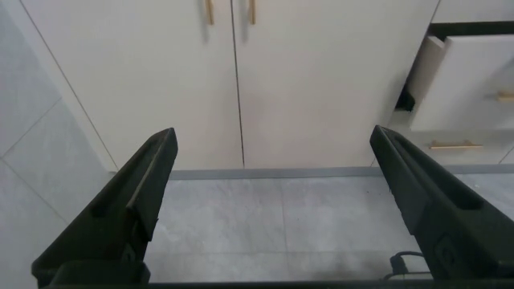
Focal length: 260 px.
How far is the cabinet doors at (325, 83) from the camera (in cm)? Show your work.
Physical span ≈ 41.0 cm
Edges: (238, 83), (402, 83)
Span in pixels = 402 - 238 = 164 px
Distance = focal length * physical span / span in pixels = 260 * 41.0 / 164 = 65.0 cm
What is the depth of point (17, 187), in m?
0.507
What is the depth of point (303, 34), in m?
0.555
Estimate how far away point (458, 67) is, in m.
0.565
